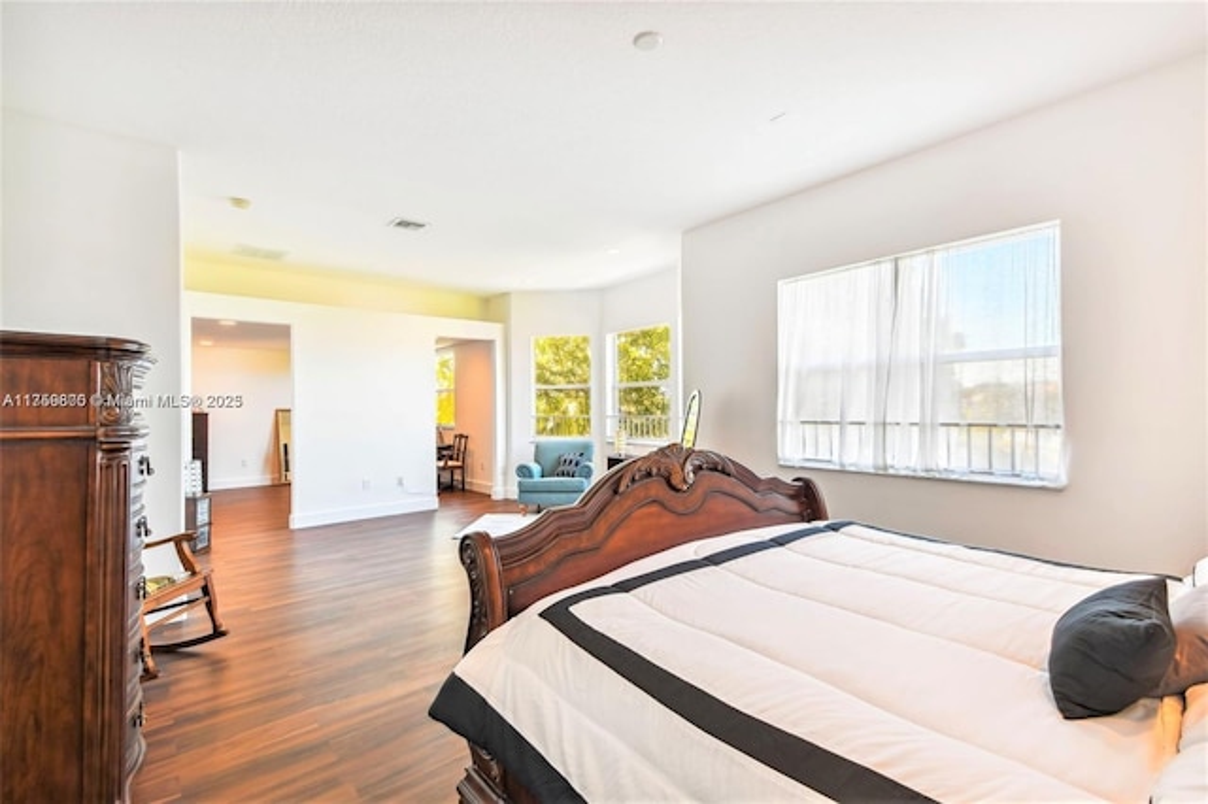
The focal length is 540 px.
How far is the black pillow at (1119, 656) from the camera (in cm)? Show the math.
Edges: (1112, 586), (1112, 715)
True span: about 23.6 cm
Span in the image = 715 - 586 = 129 px
Distance = focal length * true span / span in the image = 540 * 23.6 / 129 = 98.8 cm
